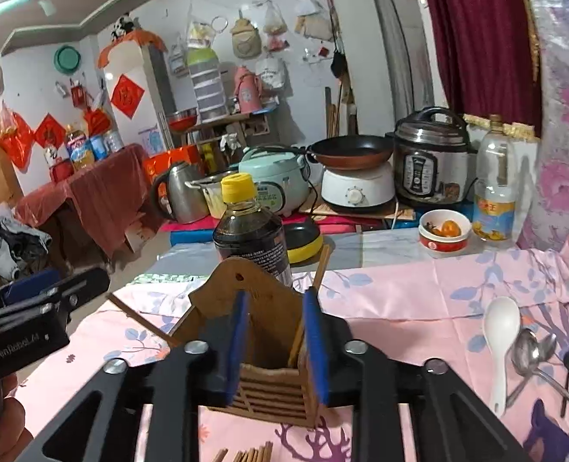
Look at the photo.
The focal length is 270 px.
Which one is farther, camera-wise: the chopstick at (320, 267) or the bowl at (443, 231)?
the bowl
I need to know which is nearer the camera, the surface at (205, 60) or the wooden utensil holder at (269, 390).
the wooden utensil holder at (269, 390)
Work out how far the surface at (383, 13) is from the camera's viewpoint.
around 55.9 in
